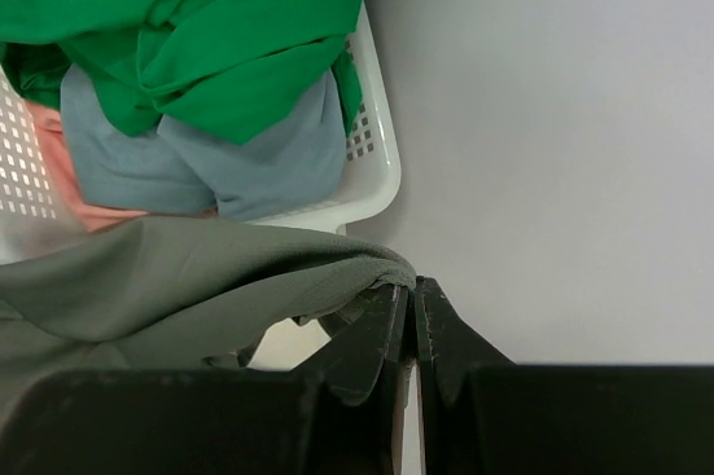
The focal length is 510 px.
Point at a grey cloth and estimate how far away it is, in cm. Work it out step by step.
Location: (174, 168)
Edges: (66, 141), (345, 146)
Size in the image = sqrt((345 - 66)^2 + (146 - 141)^2) = 279 px
True size ≈ 18.8 cm
Distance = focal length * true size / size in the image = 510 * 18.8 / 279 = 34.4 cm
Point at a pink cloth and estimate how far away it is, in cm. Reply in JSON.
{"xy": [96, 218], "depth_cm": 35.4}
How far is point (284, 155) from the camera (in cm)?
35.3
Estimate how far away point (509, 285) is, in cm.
32.1
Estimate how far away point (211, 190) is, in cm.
35.4
